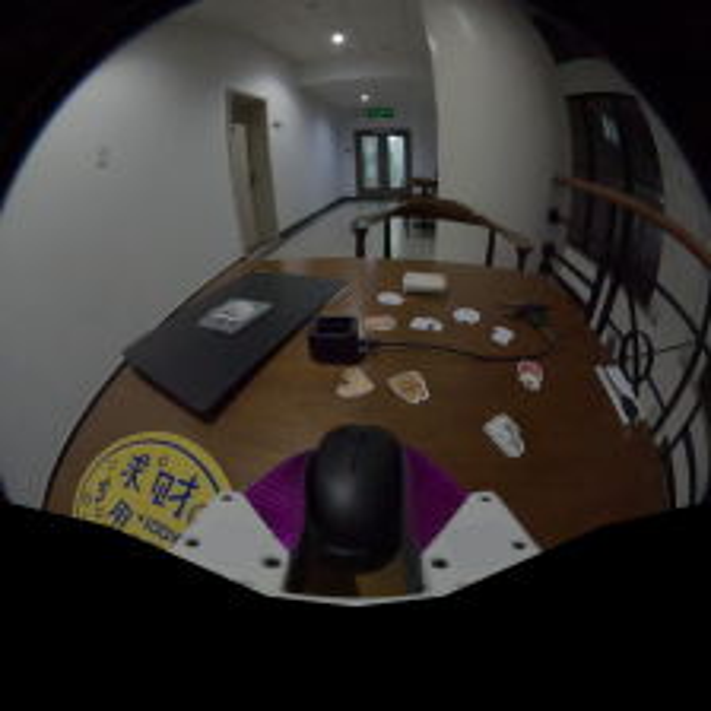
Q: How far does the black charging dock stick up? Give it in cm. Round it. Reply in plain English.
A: As it sits, the black charging dock is 3 cm tall.
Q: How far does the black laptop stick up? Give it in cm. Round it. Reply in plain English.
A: The black laptop rises 2 cm from the table.
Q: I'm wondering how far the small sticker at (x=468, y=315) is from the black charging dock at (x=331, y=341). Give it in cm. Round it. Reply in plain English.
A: The actual distance between the black charging dock at (x=331, y=341) and the small sticker at (x=468, y=315) is close to 20 cm.
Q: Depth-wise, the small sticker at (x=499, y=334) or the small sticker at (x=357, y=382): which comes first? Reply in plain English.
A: Of the small sticker at (x=357, y=382) and the small sticker at (x=499, y=334), the one nearer the lens is the small sticker at (x=357, y=382).
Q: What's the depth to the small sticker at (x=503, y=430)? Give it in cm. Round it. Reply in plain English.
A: The estimated depth of the small sticker at (x=503, y=430) from the camera is 21 cm.
